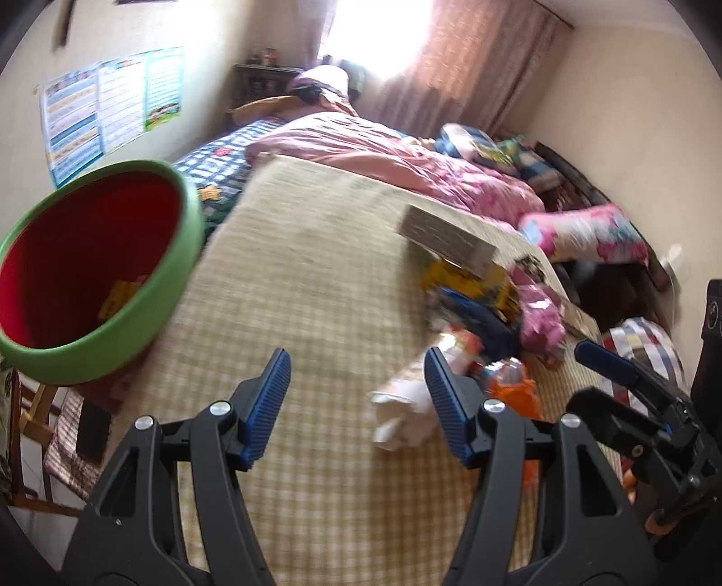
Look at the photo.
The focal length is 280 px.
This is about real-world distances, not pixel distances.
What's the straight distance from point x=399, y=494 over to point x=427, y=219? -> approx. 0.267m
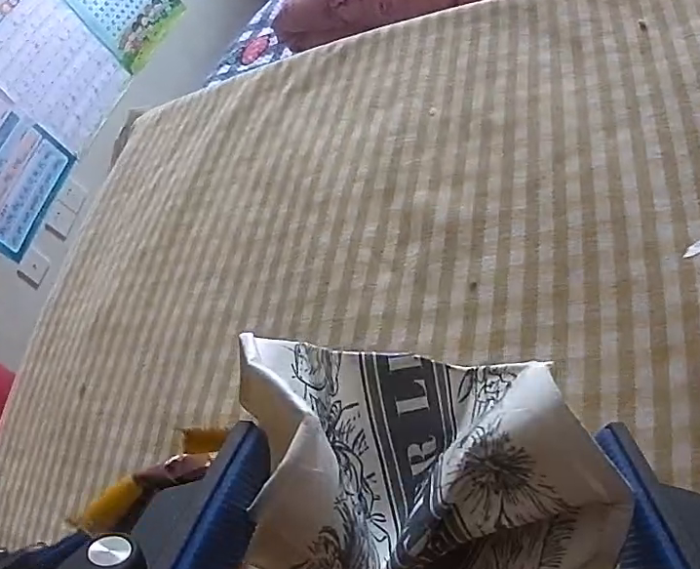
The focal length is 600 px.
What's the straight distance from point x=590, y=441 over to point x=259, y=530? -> approx. 0.061m
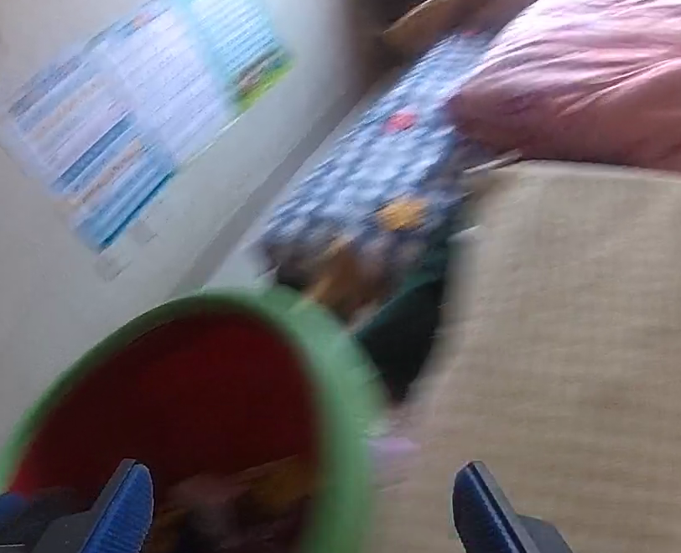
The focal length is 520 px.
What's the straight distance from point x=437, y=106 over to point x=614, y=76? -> approx. 0.483m
